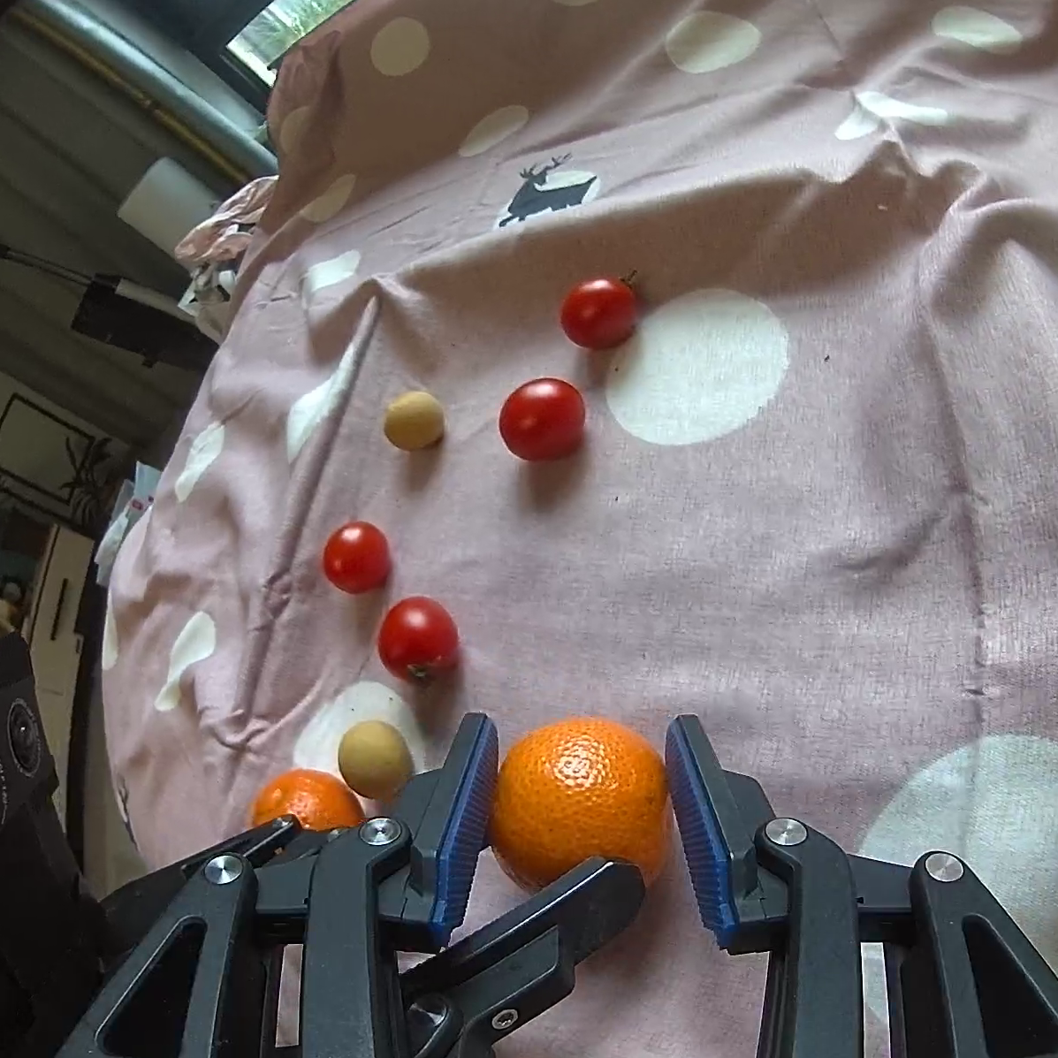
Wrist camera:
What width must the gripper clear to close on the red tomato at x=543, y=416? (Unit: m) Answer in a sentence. It measures about 0.030 m.
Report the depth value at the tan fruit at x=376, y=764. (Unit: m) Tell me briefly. About 0.160 m from the camera.
